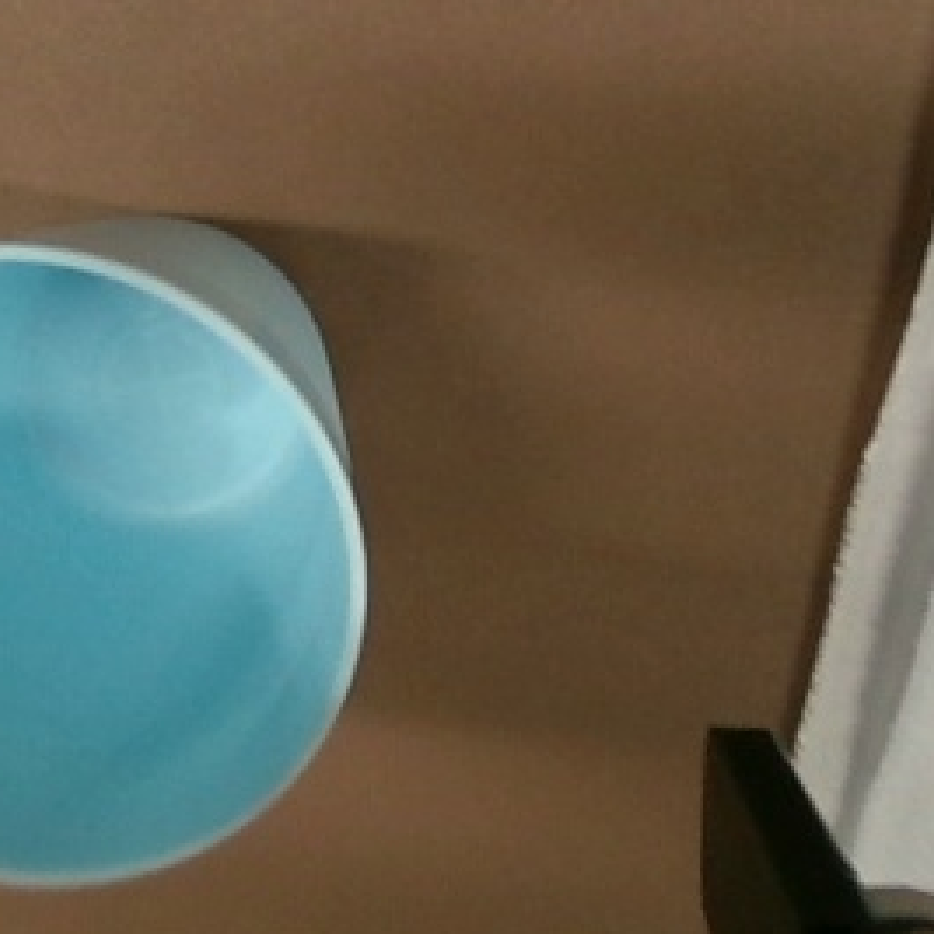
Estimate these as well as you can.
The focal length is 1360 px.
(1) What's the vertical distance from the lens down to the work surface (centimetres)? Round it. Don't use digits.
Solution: Twenty-two centimetres
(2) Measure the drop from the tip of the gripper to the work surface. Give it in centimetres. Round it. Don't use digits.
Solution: Seven centimetres
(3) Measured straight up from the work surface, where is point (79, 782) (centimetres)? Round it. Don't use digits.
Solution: Six centimetres
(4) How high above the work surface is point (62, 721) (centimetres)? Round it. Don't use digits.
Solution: Five centimetres
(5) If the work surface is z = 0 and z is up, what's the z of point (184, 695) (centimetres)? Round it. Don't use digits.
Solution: Four centimetres
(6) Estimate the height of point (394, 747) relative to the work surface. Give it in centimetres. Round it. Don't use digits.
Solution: Zero centimetres
